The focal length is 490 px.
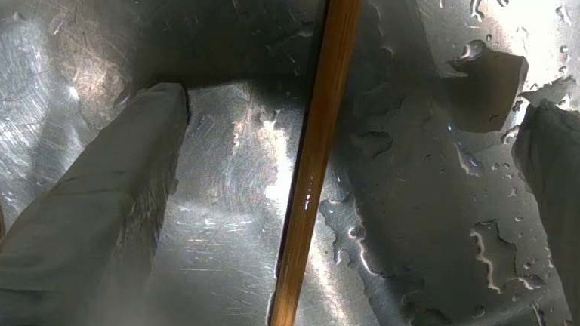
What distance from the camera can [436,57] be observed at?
13.2 centimetres

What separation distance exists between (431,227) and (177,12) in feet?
0.34

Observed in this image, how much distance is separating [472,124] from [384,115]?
0.03m

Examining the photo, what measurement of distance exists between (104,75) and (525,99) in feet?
0.39

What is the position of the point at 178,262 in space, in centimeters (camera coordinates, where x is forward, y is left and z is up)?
(15.7, 3.6, -3.1)

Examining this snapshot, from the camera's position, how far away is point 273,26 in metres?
0.12

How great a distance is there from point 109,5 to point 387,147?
85 mm

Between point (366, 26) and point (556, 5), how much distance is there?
0.05 metres

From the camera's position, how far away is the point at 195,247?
155 mm

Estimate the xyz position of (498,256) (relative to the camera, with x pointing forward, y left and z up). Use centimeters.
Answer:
(16.6, -7.2, -3.2)

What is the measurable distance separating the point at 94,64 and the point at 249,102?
1.62 inches

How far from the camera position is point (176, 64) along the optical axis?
12.8 cm

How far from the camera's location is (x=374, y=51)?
13.0 centimetres

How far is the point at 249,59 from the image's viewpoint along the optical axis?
12.9cm

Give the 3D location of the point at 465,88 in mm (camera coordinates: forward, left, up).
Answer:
(136, -50, 22)

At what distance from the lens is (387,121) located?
140 millimetres

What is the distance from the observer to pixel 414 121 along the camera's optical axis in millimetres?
141

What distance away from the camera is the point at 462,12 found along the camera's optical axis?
0.13 meters
